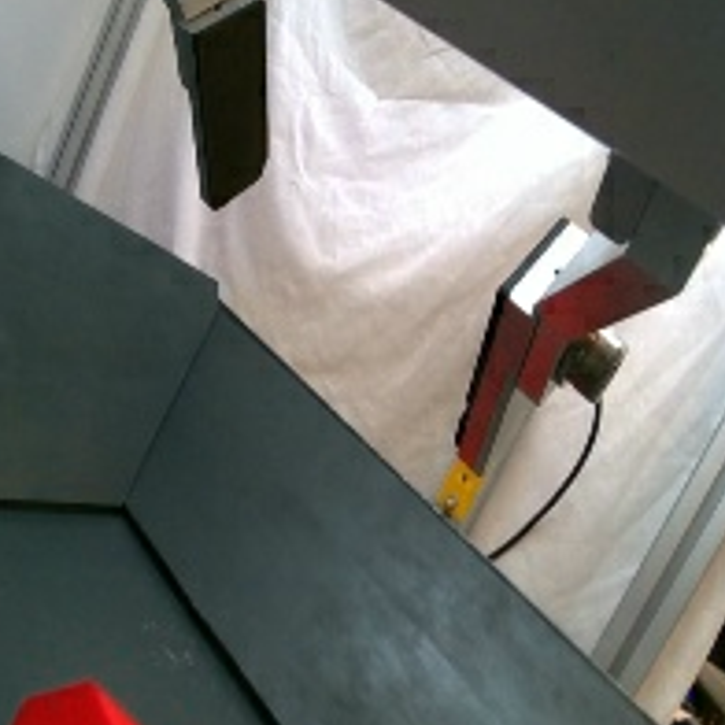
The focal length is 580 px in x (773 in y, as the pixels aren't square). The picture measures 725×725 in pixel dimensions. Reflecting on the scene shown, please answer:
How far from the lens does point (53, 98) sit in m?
0.926

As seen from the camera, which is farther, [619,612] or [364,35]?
[364,35]

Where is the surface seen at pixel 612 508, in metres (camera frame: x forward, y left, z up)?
(0.555, -0.231, -0.103)

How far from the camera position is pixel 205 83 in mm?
127

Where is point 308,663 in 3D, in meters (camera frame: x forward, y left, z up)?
(0.428, 0.041, -0.172)

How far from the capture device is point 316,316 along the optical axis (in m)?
0.687

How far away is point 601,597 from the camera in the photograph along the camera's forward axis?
1.786 ft

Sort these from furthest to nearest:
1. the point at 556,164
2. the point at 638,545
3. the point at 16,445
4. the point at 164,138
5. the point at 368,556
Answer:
the point at 164,138
the point at 556,164
the point at 638,545
the point at 368,556
the point at 16,445

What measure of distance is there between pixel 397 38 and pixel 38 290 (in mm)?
479

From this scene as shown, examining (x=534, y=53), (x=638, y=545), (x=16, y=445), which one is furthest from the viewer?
(x=638, y=545)

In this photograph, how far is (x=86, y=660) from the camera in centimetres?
34.3

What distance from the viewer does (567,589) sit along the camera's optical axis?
0.557 meters

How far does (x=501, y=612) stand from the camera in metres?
0.471

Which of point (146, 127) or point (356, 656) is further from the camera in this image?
point (146, 127)

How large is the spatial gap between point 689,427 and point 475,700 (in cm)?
27.7

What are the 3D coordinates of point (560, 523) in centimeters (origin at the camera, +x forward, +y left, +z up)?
(57.1, -18.9, -11.7)

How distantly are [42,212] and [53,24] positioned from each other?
1.899ft

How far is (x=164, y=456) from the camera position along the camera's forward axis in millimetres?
526

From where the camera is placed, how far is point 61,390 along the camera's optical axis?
0.449 metres

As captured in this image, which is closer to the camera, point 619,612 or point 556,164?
point 619,612

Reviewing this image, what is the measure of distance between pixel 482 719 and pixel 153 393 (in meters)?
0.359

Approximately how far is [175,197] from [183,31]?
76.4cm

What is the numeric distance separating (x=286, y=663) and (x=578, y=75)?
1.339 feet
